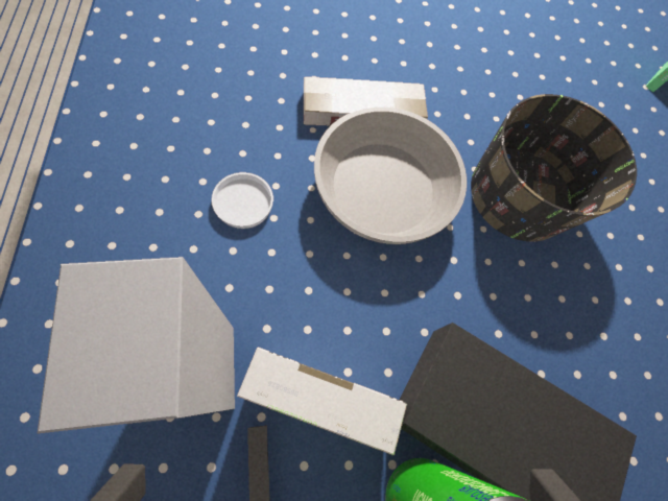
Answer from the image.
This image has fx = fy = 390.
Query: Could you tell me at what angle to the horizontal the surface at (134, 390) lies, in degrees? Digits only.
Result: 0
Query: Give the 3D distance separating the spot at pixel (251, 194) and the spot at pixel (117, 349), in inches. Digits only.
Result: 9.0
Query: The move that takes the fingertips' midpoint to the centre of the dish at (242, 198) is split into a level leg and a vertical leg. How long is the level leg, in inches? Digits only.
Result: 7.5
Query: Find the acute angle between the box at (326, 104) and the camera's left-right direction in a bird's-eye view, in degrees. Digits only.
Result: 2
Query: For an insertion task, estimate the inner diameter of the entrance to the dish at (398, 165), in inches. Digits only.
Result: 4.9
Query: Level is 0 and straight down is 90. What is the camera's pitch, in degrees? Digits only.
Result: 68
